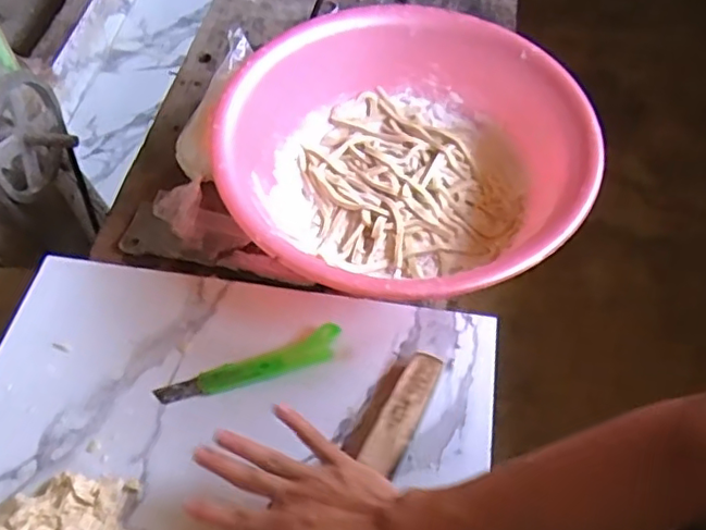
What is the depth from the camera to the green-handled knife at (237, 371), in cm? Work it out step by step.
Opposite edges: (161, 404), (340, 334)
Actual span parallel to the image plane: about 19.1 cm
Span in the image = sqrt((340 - 161)^2 + (404 - 334)^2) = 192 px
Focal length: about 640 px
Depth = focal length * actual span / span in the image = 640 * 19.1 / 192 = 63.7 cm
